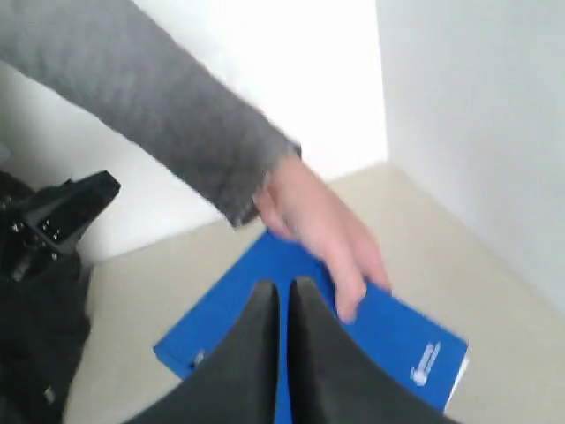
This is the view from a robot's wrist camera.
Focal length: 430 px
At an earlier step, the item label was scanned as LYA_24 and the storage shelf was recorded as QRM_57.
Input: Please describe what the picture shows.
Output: A person's hand, extending from a grey sleeve, rests on a flat blue object lying on a pale surface, with dark gripper parts visible at the left and bottom edges.
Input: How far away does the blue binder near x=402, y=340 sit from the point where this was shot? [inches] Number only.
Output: 12.4
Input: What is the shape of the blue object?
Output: Flat and rectangular
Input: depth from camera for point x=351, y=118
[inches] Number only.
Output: 37.6
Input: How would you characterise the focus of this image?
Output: The image is rather blurry, with soft edges throughout.
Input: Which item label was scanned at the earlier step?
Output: LYA_24
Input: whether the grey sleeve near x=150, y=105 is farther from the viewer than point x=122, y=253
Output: No.
